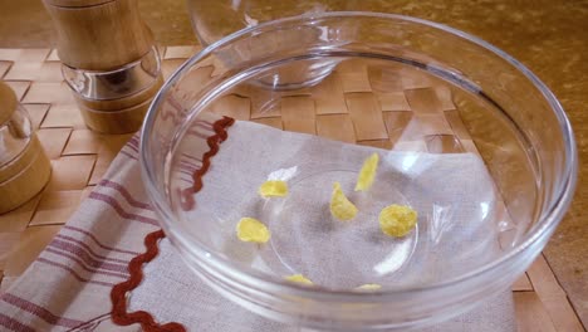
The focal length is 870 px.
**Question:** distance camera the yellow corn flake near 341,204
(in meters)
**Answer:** 0.504 m.

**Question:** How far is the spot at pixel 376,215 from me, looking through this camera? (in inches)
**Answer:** 20.0 in.

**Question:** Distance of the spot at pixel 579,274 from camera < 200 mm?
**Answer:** No.

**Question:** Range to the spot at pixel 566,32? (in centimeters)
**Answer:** 68.5 cm.

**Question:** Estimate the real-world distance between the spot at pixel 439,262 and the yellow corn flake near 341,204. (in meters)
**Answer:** 0.067 m.

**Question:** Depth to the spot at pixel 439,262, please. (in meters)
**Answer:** 0.477 m.

